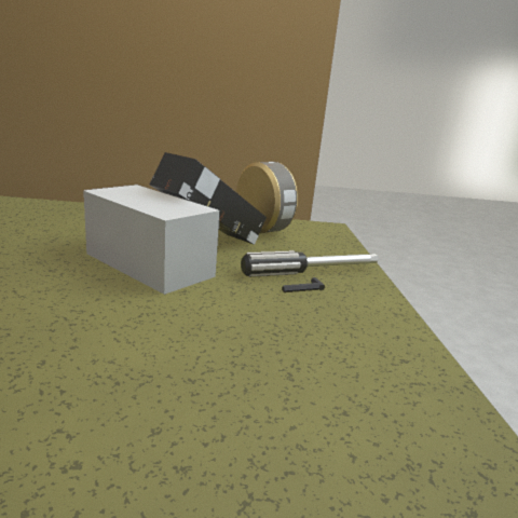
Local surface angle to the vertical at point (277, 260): 38°
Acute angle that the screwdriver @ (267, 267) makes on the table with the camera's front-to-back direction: 68°
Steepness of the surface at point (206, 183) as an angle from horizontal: 90°
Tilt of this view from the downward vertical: 70°
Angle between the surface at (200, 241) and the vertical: 0°
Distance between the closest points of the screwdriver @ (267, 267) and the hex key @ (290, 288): 15 mm
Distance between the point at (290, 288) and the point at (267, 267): 33 mm
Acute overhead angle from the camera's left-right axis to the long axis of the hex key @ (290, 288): 21°
